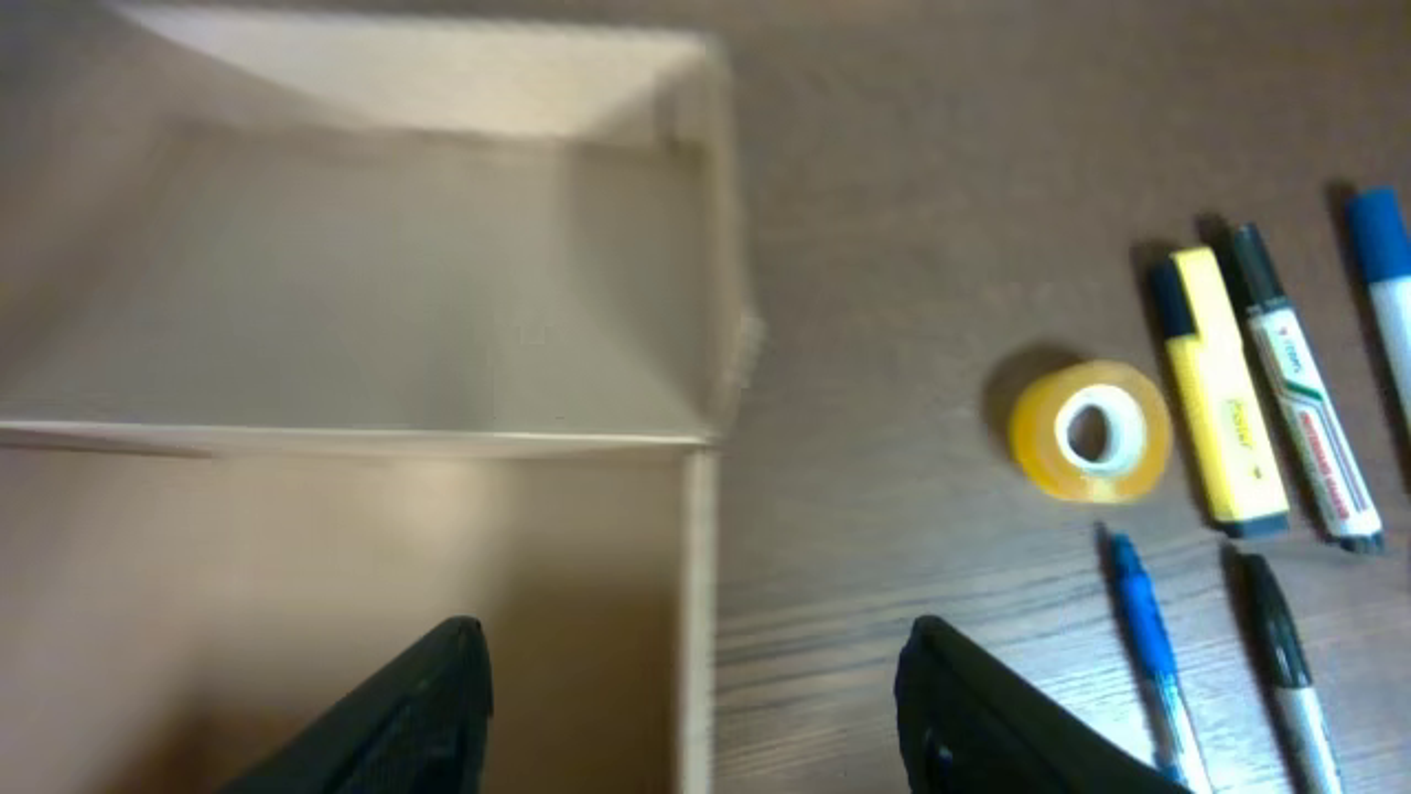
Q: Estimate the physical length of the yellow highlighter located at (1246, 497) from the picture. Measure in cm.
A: 12 cm
